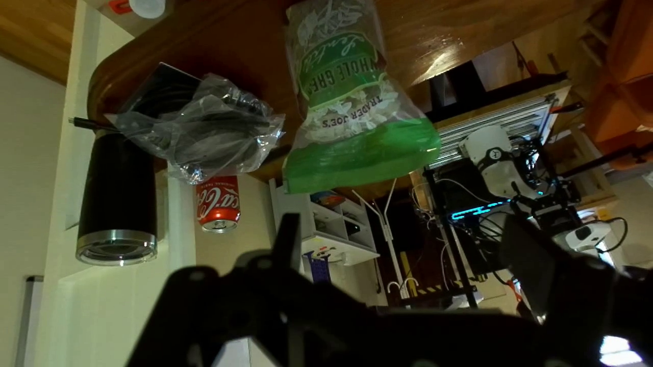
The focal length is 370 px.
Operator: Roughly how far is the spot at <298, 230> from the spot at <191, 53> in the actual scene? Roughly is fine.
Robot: roughly 14 inches
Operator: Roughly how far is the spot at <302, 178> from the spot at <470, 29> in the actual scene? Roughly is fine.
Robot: roughly 13 inches
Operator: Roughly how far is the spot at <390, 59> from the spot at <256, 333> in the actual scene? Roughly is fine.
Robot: roughly 18 inches
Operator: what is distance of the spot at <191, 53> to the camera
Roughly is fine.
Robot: Depth: 17 inches.
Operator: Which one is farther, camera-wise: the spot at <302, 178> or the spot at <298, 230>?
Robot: The spot at <302, 178> is farther.
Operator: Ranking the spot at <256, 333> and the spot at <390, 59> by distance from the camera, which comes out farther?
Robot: the spot at <390, 59>
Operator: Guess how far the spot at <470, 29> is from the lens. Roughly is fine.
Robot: Roughly 19 inches.
